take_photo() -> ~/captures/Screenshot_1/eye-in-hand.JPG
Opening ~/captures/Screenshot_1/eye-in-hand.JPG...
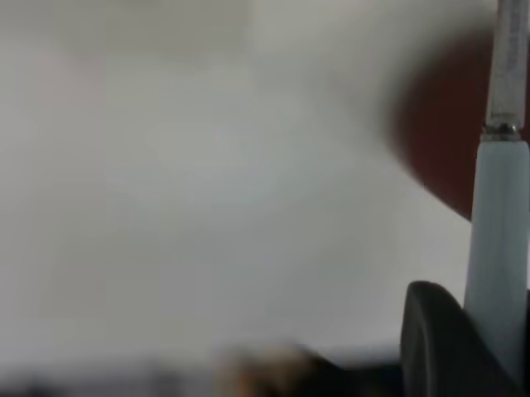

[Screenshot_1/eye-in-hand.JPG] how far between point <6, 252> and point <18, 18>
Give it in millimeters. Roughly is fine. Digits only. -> 118
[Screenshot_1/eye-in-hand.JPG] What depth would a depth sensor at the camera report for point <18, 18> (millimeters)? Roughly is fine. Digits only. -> 181
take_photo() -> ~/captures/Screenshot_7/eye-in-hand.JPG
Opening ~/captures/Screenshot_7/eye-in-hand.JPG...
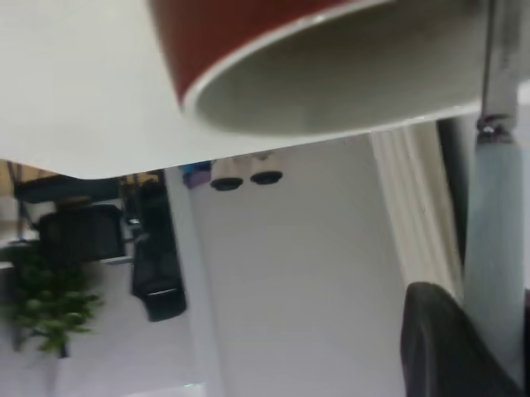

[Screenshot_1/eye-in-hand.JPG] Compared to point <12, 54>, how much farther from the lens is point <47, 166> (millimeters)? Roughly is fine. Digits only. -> 37
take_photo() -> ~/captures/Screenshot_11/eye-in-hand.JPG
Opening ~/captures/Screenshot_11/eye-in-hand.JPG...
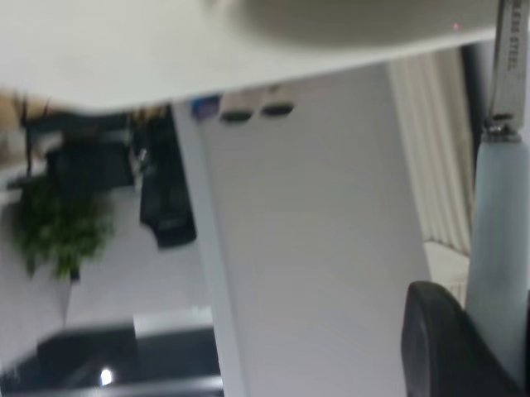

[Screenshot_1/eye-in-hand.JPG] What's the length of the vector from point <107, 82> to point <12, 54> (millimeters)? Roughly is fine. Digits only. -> 36
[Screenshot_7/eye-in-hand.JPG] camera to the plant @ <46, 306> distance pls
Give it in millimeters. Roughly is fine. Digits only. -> 5214
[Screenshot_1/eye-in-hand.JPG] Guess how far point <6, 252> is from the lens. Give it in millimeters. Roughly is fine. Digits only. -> 247
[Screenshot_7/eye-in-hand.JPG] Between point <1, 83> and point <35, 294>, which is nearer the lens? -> point <1, 83>
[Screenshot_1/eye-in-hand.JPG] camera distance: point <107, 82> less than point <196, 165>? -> Yes
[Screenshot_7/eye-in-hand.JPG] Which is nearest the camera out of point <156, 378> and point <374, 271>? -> point <374, 271>
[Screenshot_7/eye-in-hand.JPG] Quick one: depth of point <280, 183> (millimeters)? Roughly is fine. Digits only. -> 1583
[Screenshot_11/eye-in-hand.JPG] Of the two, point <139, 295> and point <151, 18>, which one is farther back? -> point <139, 295>
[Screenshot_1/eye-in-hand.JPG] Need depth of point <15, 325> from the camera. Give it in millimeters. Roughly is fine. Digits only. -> 285
